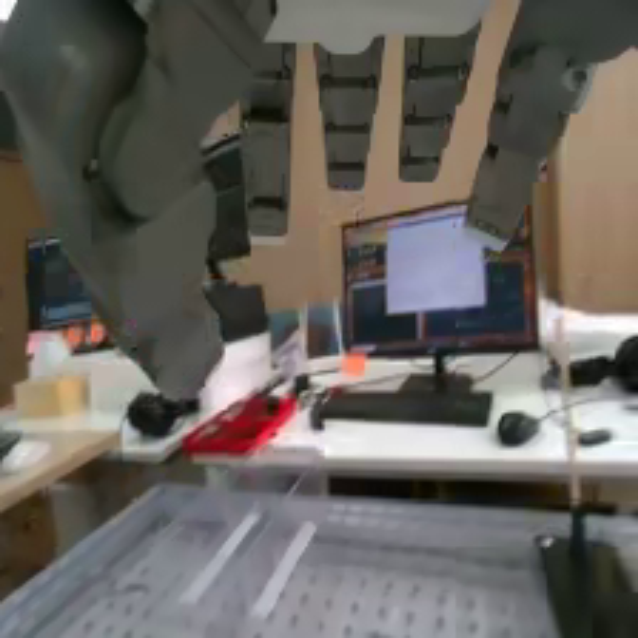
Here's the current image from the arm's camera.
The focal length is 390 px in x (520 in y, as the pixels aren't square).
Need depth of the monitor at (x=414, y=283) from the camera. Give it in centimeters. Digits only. 111
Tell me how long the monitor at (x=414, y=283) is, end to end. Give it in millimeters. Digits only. 511
